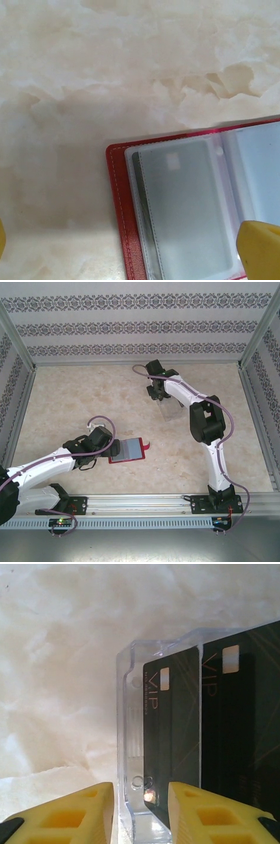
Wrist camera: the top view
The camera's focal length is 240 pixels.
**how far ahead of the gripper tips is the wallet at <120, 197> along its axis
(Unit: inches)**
around 2.0 inches

